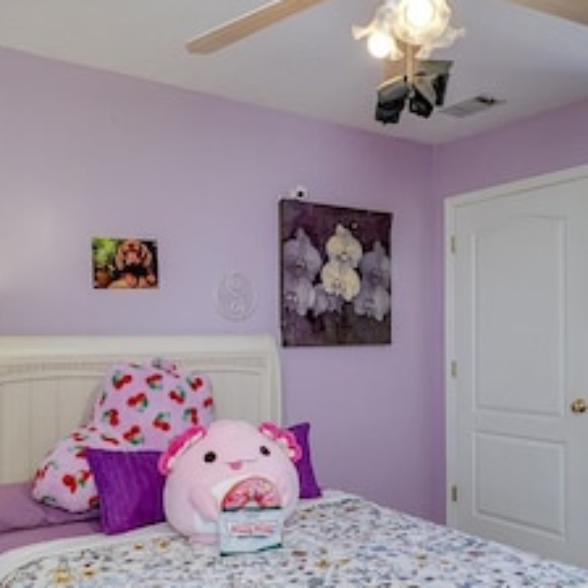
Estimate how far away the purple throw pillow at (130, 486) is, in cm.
247.1
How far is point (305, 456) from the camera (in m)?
2.848
